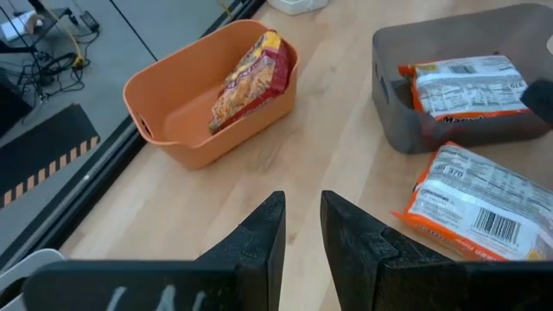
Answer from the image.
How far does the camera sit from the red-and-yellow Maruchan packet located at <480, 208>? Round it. Approximately 24 cm
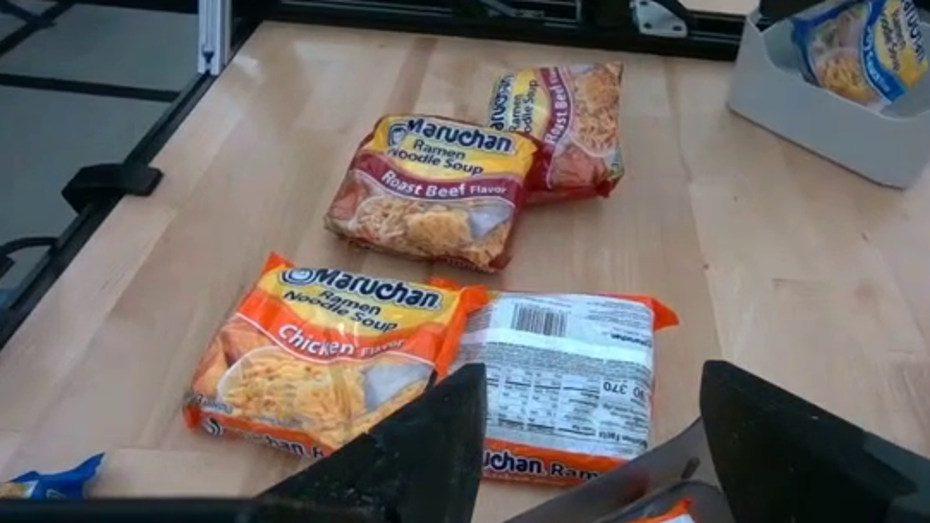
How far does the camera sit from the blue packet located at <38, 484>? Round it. Approximately 24 cm
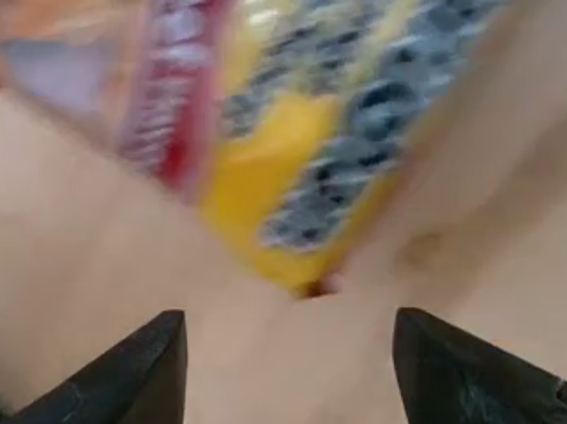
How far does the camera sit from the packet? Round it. Approximately 12 cm
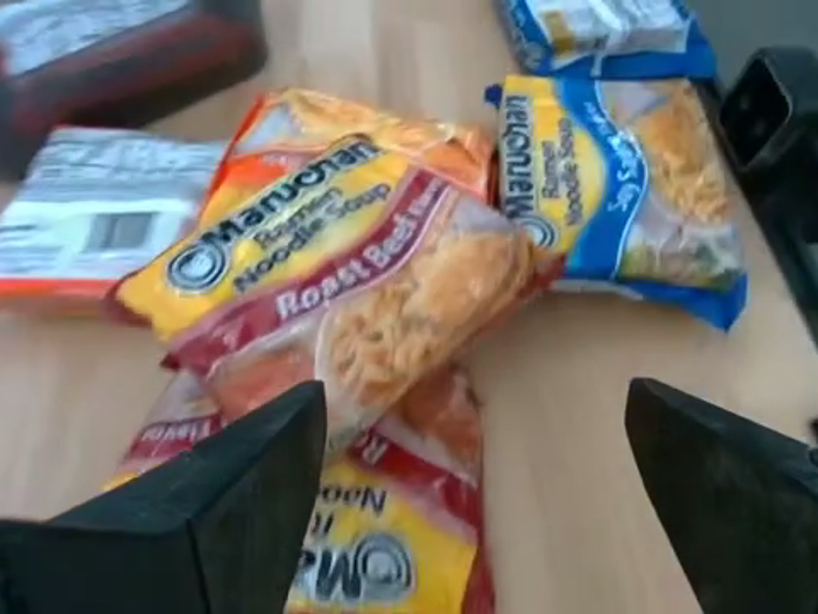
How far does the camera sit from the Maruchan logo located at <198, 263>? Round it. Approximately 19 cm
